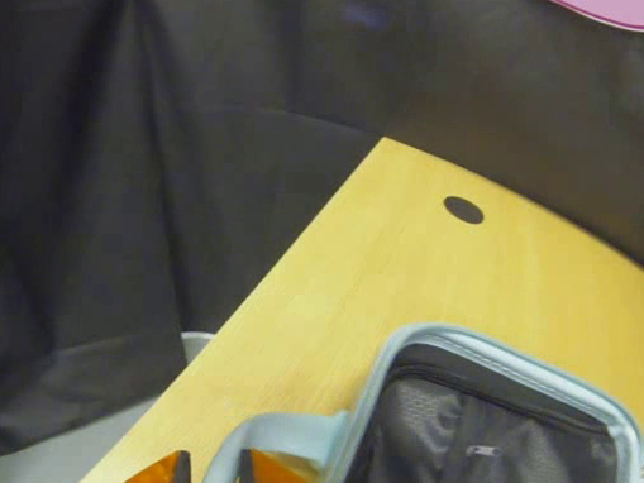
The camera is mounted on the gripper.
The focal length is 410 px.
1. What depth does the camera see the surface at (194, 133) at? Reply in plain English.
The camera is 59.4 centimetres from the surface at (194, 133).
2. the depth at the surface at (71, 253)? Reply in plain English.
Approximately 51.6 centimetres.
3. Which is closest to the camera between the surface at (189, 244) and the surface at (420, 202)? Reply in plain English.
I'd say the surface at (420, 202).
